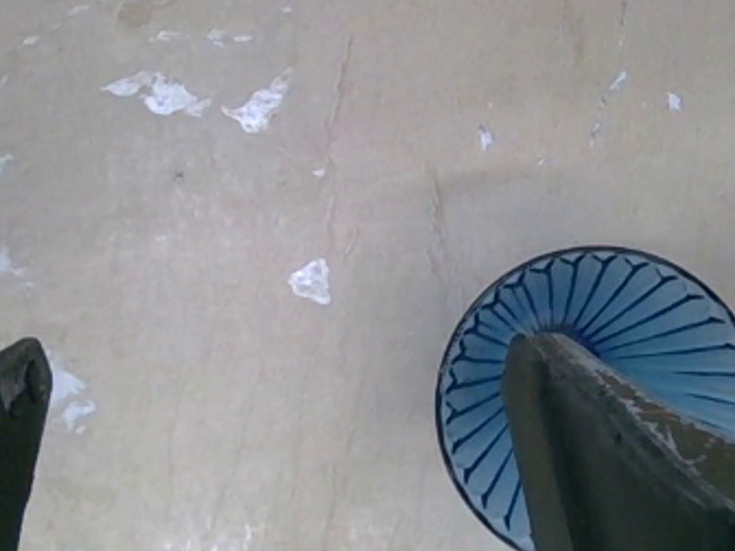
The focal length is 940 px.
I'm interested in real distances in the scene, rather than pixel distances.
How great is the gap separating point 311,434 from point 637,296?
146mm

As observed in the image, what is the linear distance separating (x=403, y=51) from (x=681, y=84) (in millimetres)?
105

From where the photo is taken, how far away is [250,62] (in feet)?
1.177

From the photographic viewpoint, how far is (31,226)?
1.209ft

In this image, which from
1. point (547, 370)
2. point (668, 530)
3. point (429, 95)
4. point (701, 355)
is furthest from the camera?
point (429, 95)

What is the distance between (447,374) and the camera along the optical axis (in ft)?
0.930

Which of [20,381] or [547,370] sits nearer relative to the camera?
[20,381]

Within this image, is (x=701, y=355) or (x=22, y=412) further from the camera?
(x=701, y=355)

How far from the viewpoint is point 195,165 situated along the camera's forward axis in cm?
36.3

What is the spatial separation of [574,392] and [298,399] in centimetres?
23.6

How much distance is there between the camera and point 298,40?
0.357 m

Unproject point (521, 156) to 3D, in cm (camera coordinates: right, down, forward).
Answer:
(5.8, -4.5, 35.4)

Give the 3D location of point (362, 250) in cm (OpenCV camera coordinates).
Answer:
(-0.2, -1.0, 36.0)

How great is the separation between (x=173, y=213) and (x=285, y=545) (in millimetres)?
135

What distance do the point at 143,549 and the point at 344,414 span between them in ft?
0.314

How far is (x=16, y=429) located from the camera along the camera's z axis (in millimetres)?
134

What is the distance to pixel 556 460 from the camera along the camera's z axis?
0.481ft

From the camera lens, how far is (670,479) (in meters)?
0.098

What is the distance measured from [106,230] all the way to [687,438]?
29.5 centimetres

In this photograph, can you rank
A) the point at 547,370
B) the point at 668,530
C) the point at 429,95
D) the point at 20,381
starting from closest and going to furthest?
the point at 668,530 → the point at 20,381 → the point at 547,370 → the point at 429,95

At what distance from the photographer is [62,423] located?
372 mm

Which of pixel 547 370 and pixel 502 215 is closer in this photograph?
pixel 547 370

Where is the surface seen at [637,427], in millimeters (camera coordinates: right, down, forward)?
(31, 18, 112)
